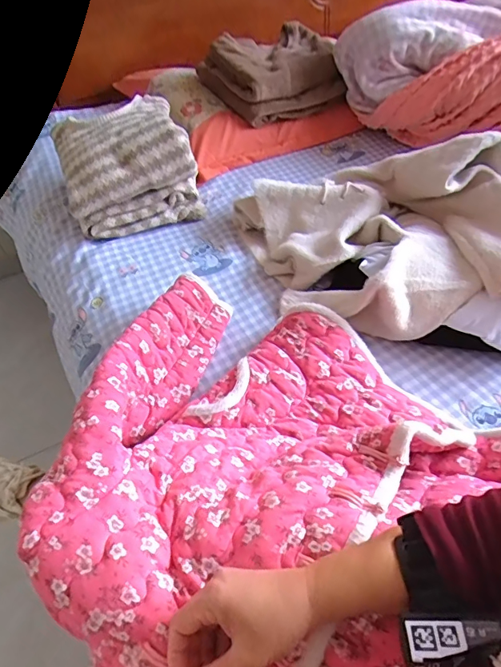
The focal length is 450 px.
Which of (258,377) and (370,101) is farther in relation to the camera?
(370,101)

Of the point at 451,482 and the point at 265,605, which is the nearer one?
the point at 265,605

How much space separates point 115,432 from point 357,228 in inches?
21.81

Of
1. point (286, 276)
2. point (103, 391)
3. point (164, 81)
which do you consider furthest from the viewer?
point (164, 81)

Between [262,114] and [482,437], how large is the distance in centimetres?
89.5

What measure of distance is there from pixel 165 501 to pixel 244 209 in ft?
2.02

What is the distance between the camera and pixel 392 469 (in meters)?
0.47

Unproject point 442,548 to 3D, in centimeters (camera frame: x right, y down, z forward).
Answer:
(14.3, 16.0, 33.2)

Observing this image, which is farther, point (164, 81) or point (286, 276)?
point (164, 81)

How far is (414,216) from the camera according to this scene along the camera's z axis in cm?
91.1

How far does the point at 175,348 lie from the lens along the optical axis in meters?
0.69

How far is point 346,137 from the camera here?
1191 millimetres

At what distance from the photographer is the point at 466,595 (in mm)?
329

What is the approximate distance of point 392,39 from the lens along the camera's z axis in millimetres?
1024

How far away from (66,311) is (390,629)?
731 millimetres

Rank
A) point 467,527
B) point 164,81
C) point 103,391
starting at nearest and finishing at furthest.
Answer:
point 467,527 → point 103,391 → point 164,81

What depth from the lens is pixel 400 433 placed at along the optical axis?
1.581 feet

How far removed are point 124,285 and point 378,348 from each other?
473 millimetres

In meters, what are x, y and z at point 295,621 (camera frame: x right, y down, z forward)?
(0.034, 0.217, 0.336)

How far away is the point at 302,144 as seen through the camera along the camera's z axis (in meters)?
1.17

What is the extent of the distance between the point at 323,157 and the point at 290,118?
130 millimetres

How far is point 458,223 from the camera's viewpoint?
798 mm

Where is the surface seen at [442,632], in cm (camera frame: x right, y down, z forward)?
(13.3, 20.6, 30.7)
